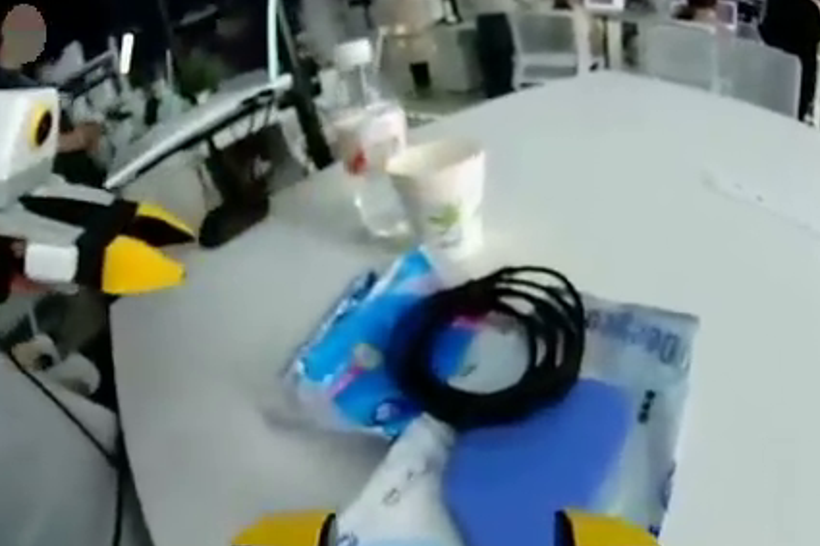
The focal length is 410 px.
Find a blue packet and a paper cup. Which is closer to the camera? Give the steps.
Blue packet: at (338, 377), depth: about 21.1 cm
Paper cup: at (440, 174), depth: about 26.3 cm
Comparison: 21.1 < 26.3
Answer: blue packet
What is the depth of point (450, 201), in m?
0.280
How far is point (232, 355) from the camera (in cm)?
28.6
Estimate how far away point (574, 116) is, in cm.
55.3
